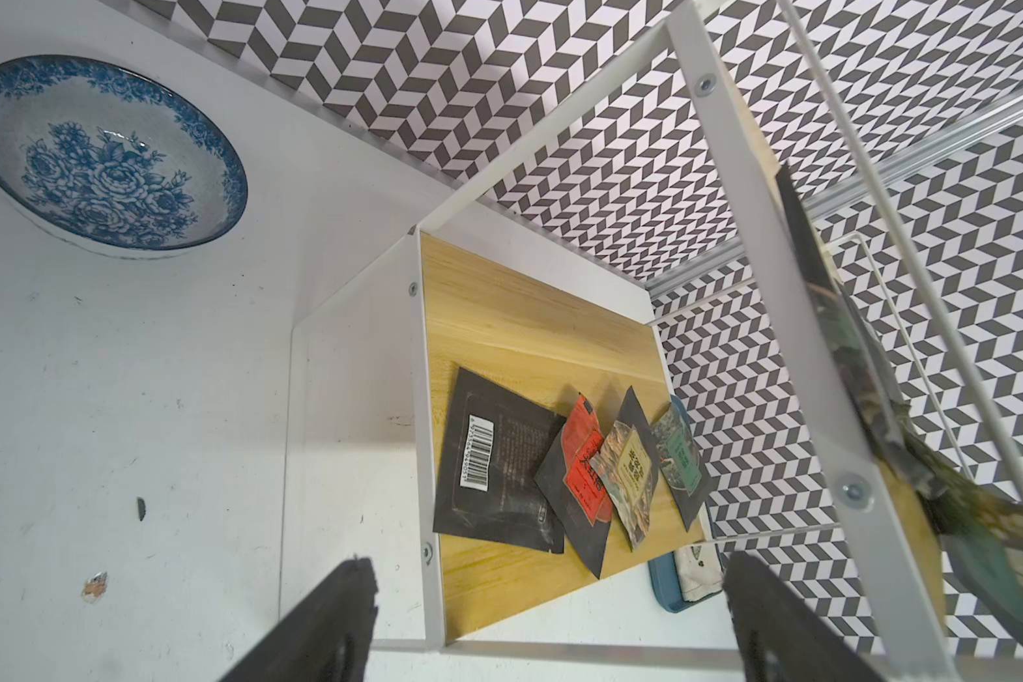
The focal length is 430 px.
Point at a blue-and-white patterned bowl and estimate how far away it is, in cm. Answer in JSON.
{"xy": [105, 154], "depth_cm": 27.8}
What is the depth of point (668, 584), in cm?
61.2
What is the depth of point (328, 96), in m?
0.446
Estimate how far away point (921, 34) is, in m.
0.510
